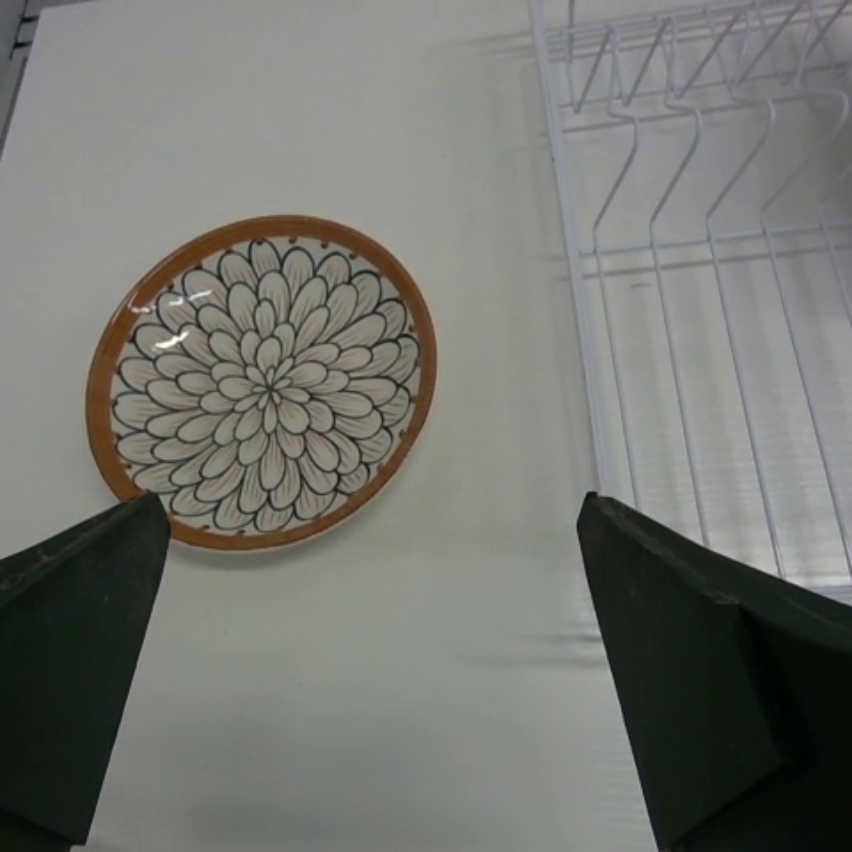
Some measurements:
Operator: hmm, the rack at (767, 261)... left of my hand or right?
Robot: right
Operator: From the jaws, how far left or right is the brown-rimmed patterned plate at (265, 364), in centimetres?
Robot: left by 7 centimetres
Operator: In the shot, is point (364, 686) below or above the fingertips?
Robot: below
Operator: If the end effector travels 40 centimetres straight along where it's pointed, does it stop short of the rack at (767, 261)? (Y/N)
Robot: N
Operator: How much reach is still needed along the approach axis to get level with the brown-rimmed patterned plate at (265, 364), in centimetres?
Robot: 22 centimetres
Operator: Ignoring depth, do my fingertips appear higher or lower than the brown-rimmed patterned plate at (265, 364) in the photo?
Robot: lower
